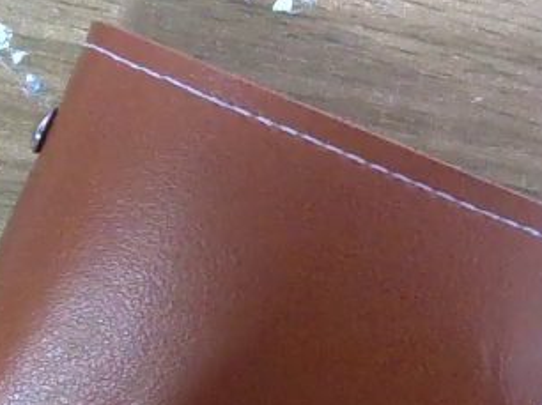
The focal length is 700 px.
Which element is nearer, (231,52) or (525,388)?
(525,388)

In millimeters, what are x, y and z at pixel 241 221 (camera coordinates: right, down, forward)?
(-4, 3, 89)

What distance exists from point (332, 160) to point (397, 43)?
0.079ft

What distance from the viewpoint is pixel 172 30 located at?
105 millimetres

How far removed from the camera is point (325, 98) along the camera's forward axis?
10.2 cm

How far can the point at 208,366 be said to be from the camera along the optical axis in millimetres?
90

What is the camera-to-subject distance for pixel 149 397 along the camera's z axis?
0.091 meters

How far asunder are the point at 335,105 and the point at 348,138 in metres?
0.015

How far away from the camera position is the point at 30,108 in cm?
10.7

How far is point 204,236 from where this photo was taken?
9.0cm

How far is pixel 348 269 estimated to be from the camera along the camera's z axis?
0.087m

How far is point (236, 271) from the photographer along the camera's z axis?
8.9cm

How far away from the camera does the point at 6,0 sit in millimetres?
108

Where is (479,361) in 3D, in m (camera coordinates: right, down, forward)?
(0.026, 0.020, 0.084)

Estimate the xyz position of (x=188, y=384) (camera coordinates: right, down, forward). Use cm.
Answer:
(-1.1, 2.4, 9.0)
